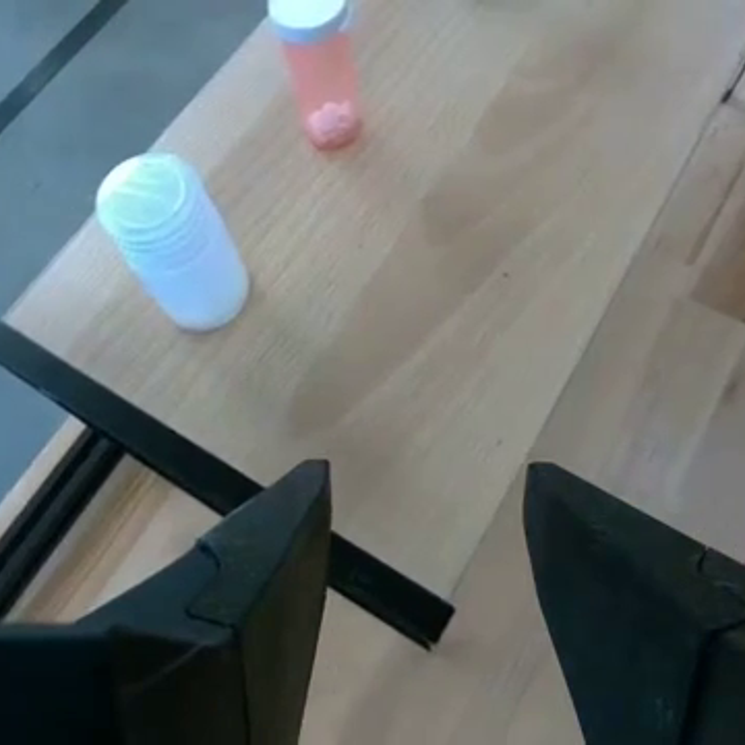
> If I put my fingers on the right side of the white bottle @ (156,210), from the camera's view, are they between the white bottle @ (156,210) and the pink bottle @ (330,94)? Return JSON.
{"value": "yes"}
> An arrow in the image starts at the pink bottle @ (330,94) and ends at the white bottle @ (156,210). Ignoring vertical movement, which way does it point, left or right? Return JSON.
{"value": "left"}
